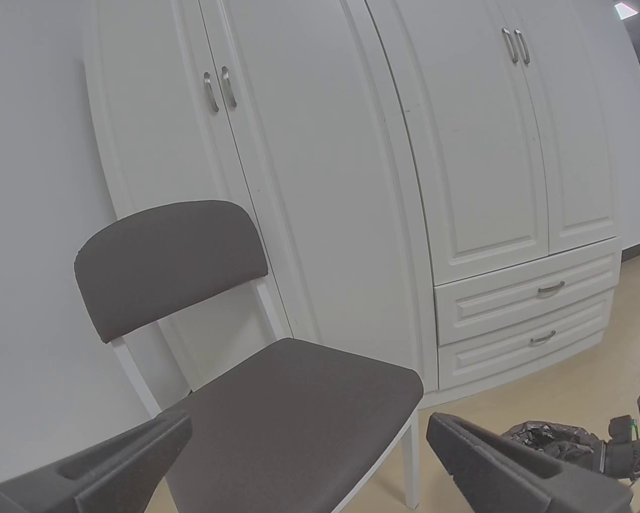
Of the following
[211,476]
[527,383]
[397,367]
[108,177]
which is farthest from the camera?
[527,383]

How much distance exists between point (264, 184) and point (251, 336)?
0.41m

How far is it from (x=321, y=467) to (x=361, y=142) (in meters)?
0.62

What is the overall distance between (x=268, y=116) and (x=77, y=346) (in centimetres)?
82.2

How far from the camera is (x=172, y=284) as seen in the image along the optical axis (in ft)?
1.49

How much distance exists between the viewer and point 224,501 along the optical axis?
211 millimetres

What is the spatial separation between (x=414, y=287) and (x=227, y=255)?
0.47m

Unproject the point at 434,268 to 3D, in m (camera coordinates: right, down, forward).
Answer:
(0.299, 0.028, 0.654)

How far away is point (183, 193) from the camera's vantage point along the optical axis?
610 mm

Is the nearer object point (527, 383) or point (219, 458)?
point (219, 458)

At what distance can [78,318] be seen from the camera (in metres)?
0.59

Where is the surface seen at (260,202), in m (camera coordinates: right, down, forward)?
(-0.140, -0.132, 0.618)

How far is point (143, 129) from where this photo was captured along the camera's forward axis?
0.57m

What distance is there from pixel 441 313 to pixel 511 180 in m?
0.41

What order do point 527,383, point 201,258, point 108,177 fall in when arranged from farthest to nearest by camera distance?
point 527,383 > point 108,177 > point 201,258

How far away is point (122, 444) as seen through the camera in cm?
5.0

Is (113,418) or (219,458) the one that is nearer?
(219,458)

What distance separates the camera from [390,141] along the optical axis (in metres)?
0.59

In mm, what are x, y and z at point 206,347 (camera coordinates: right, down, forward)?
(-333, 260, 692)

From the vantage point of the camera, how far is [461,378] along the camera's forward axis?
73.2 cm

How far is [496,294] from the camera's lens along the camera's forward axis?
658 millimetres

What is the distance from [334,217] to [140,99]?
602 mm

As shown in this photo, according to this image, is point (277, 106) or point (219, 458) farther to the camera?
point (277, 106)
